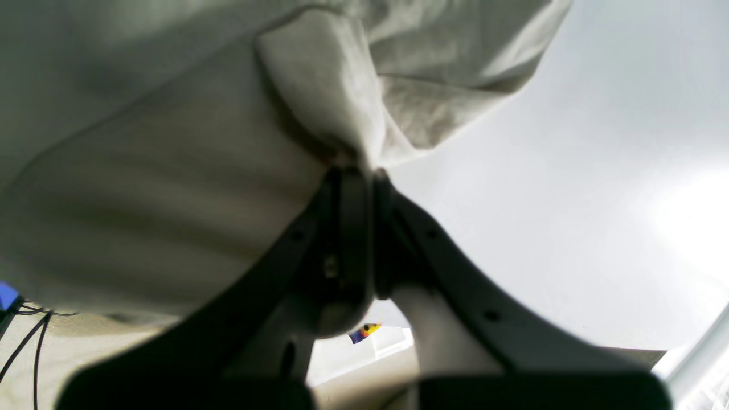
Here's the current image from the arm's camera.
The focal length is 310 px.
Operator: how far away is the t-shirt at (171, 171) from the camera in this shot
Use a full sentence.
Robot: Relative to the camera, the t-shirt at (171, 171) sits at a depth of 114 millimeters.
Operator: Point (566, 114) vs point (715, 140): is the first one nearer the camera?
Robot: Yes
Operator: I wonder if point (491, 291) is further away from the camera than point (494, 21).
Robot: No
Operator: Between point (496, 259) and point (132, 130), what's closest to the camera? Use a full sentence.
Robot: Of point (496, 259) and point (132, 130), the shallower in depth is point (132, 130).
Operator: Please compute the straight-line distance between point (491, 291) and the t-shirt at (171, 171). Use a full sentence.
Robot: A straight line from point (491, 291) to the t-shirt at (171, 171) would be 113 millimeters long.
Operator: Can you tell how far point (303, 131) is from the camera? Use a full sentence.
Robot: Point (303, 131) sits 115 millimeters from the camera.
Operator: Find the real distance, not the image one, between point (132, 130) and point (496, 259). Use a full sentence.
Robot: Measured in 3D, the distance from point (132, 130) to point (496, 259) is 189 millimeters.
